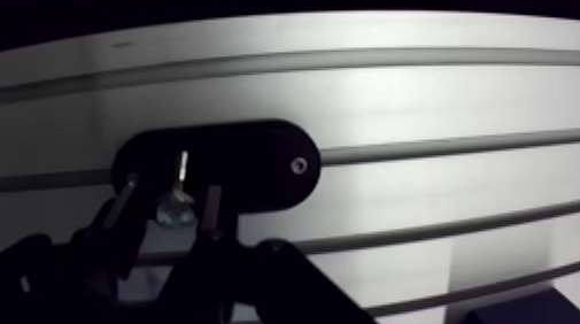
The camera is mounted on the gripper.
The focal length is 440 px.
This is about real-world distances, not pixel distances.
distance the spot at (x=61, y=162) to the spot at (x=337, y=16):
6.4 inches.
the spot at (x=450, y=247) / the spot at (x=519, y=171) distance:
2.5 inches.
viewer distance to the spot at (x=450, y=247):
9.9 inches.
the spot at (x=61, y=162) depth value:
8.3 inches.
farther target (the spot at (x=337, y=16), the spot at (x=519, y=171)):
The spot at (x=519, y=171).
